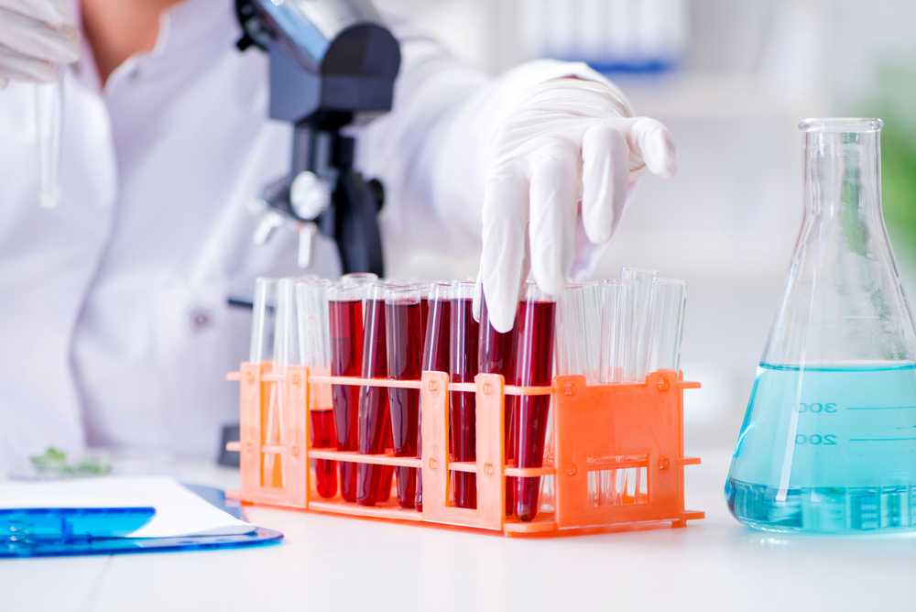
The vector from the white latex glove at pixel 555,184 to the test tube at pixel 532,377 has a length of 11.6 cm.
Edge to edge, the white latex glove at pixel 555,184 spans 9.0 cm.
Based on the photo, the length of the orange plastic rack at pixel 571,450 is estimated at 28.5 cm.
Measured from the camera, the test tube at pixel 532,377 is 76.1 cm away.
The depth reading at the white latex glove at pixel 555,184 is 77.6 cm.
